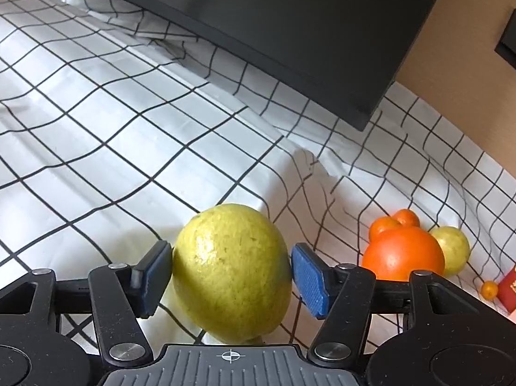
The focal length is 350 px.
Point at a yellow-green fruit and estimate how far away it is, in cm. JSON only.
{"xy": [229, 263], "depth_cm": 13.0}
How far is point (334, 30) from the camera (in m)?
0.351
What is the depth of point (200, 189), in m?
0.241
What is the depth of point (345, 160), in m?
0.438
